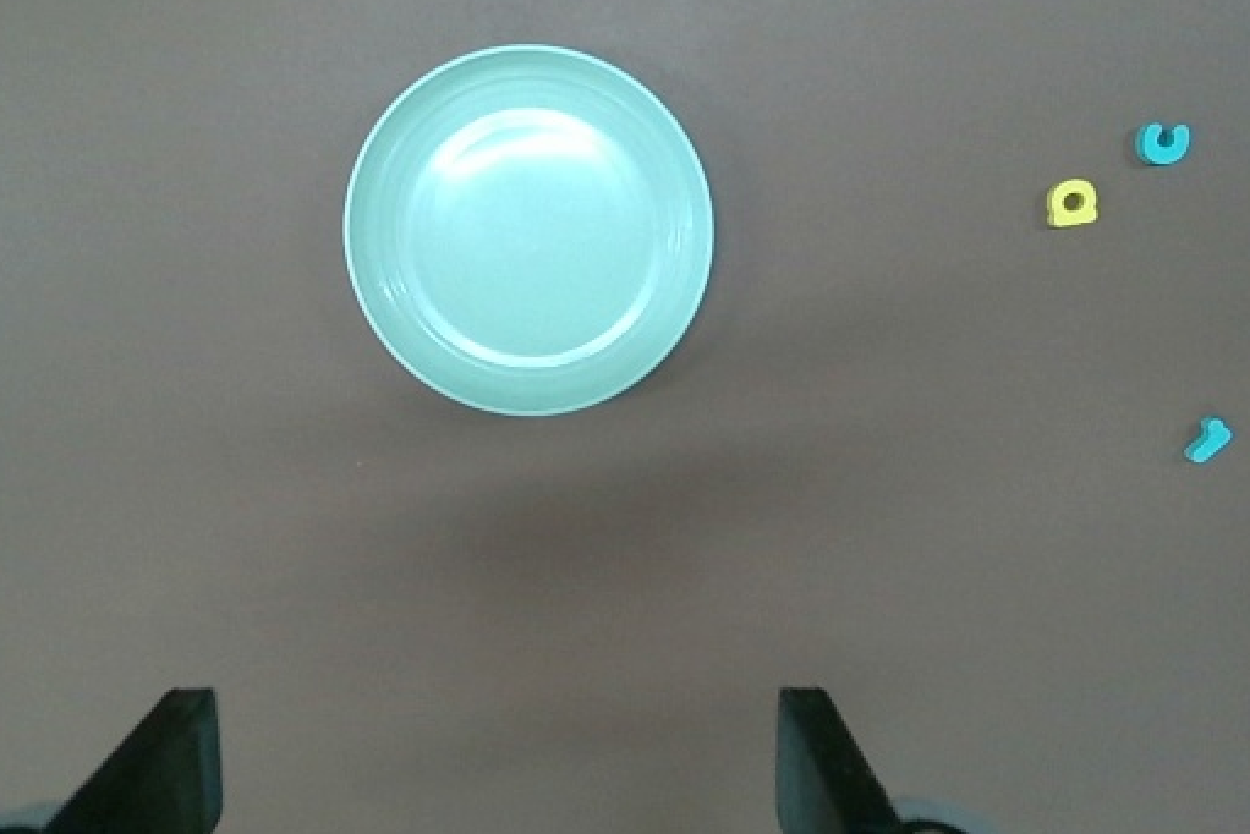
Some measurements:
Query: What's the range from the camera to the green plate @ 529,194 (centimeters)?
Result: The distance between the camera and the green plate @ 529,194 comes out to 52.3 centimeters.
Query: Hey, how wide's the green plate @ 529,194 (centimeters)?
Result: From the image, the width of the green plate @ 529,194 is estimated at 19.6 centimeters.
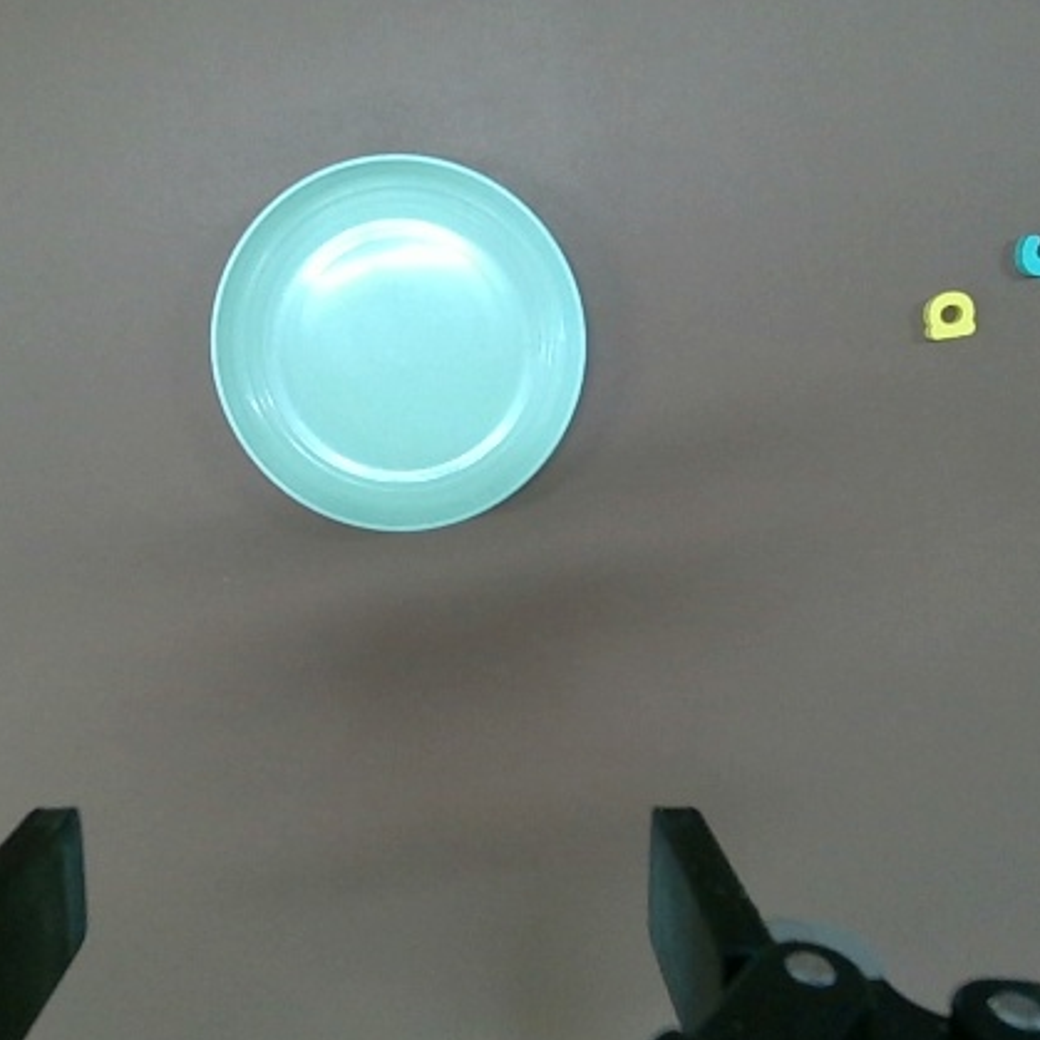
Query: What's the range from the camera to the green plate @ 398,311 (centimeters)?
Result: The distance between the camera and the green plate @ 398,311 comes out to 52.3 centimeters.
